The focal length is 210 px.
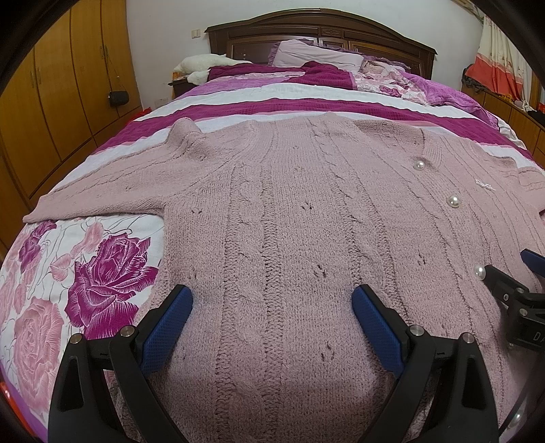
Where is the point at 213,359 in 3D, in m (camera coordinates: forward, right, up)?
(0.072, -0.025, -0.054)

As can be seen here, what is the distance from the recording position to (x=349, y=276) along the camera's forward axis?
9.8 centimetres

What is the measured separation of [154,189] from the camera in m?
0.15

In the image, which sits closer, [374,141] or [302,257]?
[302,257]

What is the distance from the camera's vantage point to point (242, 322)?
85 millimetres

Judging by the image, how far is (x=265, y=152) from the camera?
0.18 metres

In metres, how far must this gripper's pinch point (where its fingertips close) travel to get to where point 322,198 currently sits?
0.06

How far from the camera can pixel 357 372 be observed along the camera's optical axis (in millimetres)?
65

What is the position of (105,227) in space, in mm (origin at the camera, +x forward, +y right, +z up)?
(134, -139, 2)

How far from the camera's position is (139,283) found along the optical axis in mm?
100

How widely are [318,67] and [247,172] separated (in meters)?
0.94

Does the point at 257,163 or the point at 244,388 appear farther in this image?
the point at 257,163

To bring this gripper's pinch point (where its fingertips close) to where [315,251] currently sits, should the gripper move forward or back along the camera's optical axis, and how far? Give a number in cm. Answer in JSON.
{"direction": "back", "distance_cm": 2.3}

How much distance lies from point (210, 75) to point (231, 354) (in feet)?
5.37

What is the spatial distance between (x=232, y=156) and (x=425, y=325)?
0.600 feet

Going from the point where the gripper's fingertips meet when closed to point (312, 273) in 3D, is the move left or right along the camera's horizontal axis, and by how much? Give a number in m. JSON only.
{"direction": "right", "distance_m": 0.020}

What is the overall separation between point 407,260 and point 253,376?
0.10 m

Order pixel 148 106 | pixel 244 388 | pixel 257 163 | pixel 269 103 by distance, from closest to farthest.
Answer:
1. pixel 244 388
2. pixel 257 163
3. pixel 269 103
4. pixel 148 106

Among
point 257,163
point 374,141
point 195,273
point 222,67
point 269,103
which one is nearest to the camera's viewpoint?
point 195,273

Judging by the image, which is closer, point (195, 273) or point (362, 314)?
point (362, 314)

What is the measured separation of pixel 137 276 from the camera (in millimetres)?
103

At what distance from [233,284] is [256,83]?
2.901 feet

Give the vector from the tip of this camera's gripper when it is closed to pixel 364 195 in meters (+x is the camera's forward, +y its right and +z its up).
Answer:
(0.004, 0.064, 0.059)

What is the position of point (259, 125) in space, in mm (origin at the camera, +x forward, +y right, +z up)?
(229, -17, 125)

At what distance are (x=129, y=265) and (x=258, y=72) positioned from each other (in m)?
1.45

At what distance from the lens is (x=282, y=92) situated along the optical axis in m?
0.49

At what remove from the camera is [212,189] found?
0.14m
